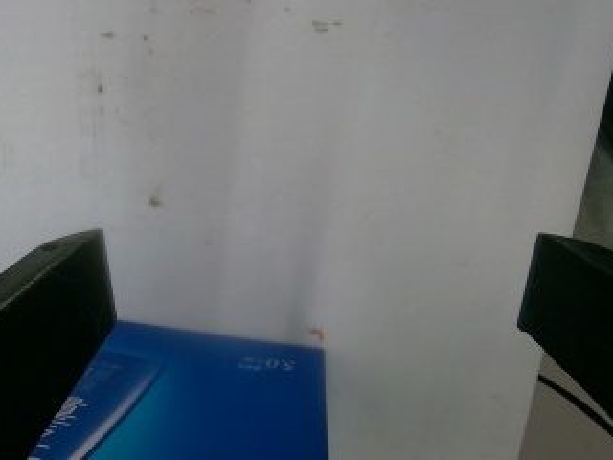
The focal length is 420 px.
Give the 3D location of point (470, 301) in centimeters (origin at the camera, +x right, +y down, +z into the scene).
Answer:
(10.4, 4.6, 27.4)

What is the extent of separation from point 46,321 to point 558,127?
27.4cm

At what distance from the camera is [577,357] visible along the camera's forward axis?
0.270 ft

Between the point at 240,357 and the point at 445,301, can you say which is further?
the point at 445,301

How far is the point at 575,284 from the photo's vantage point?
0.268 ft

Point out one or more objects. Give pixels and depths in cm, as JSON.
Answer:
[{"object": "box", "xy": [221, 403], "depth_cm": 21.0}]

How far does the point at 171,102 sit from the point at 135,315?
0.144 m

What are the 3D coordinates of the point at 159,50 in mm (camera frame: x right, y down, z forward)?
(-88, -107, 242)

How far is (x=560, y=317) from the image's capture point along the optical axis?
0.086 m

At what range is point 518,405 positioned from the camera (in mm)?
290

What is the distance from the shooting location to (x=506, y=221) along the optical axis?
26.3 centimetres

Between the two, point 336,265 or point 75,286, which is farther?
point 336,265

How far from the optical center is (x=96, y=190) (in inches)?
10.23

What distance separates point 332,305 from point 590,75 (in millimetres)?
199

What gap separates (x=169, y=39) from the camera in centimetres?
24.0

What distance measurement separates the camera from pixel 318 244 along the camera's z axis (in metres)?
0.267

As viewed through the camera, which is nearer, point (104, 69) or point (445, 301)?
point (104, 69)

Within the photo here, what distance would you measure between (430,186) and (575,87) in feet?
0.313
